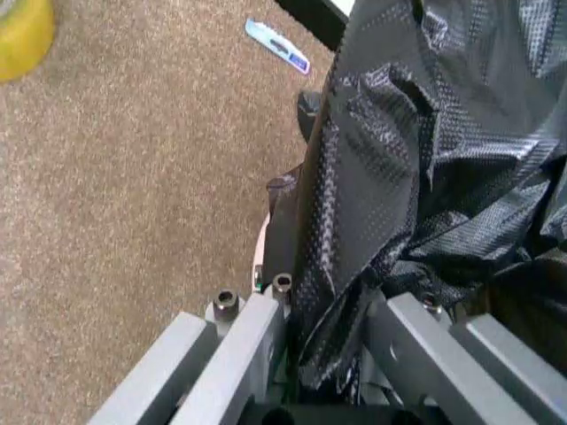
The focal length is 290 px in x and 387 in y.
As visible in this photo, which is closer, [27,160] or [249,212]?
[27,160]

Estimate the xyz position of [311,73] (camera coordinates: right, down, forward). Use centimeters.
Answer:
(4.6, -16.5, 45.0)

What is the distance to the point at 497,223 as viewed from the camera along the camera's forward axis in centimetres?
11.6

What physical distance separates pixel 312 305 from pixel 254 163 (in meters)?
0.311

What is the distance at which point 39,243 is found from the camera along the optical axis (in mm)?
266

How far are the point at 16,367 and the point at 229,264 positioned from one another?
0.667 feet

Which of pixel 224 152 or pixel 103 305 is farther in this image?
pixel 224 152

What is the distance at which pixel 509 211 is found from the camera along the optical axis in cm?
11.5

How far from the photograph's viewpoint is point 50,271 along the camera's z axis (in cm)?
26.7

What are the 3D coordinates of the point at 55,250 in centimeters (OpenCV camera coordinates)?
(-21.6, 2.6, 27.1)

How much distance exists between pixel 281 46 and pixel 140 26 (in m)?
0.191

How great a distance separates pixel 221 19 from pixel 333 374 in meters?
0.393

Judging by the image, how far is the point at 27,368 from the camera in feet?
0.820

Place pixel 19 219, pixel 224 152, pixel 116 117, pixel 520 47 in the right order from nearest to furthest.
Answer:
1. pixel 520 47
2. pixel 19 219
3. pixel 116 117
4. pixel 224 152

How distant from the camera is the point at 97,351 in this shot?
275mm

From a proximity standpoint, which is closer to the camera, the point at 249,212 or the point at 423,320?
the point at 423,320

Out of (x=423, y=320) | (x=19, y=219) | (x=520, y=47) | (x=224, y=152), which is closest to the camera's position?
(x=423, y=320)

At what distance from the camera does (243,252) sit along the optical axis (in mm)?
362

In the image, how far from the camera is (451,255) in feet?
0.375

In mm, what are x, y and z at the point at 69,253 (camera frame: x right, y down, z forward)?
(-206, 29, 276)

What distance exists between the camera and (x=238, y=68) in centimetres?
39.0

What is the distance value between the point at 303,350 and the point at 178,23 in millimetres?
368

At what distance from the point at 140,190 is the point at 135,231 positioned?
1.35 inches
